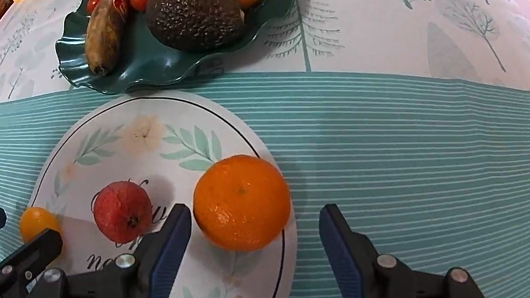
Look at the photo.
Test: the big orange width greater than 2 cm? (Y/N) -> Y
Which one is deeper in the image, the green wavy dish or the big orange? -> the green wavy dish
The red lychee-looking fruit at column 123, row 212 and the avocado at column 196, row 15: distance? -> 12.2 cm
